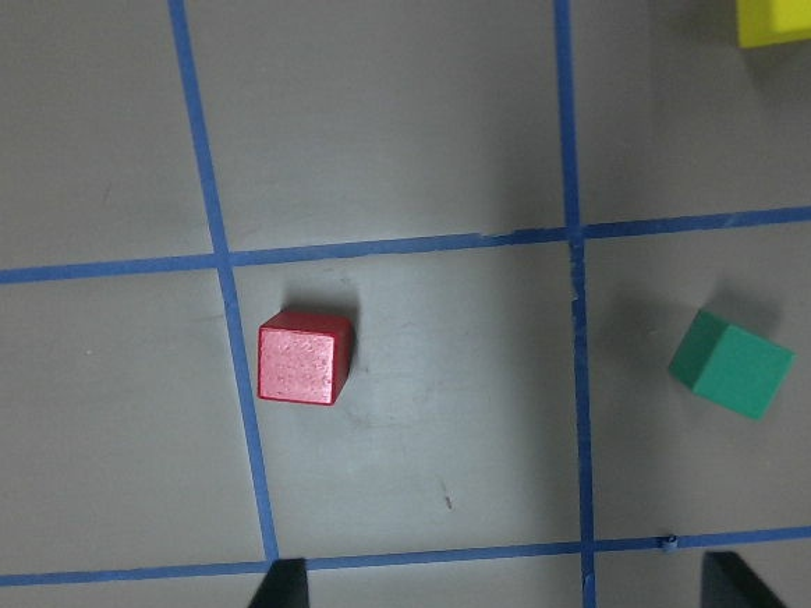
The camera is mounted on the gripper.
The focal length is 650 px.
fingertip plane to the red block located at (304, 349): 24.3 centimeters
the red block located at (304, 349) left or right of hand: left
